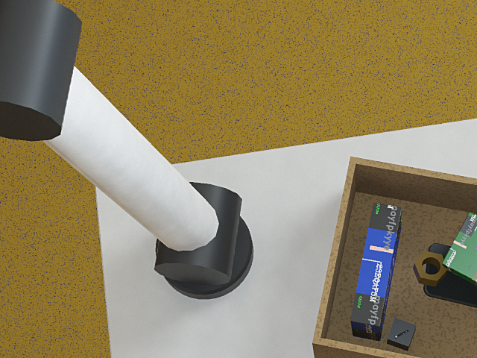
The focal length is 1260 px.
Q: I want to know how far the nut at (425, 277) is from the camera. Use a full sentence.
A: The nut at (425, 277) appears at a camera distance of 164 centimetres.
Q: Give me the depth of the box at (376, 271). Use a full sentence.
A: Looking through the camera, the box at (376, 271) is about 166 centimetres away.
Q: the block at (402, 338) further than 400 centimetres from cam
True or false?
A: false
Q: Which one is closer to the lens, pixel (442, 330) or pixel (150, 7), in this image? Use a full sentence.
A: Out of pixel (442, 330) and pixel (150, 7), closest to the camera is pixel (442, 330).
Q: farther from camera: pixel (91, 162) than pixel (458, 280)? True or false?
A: false
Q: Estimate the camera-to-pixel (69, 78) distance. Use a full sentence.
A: The depth of pixel (69, 78) is 122 centimetres.
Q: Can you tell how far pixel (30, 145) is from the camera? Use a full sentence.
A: The estimated depth of pixel (30, 145) from the camera is 268 centimetres.
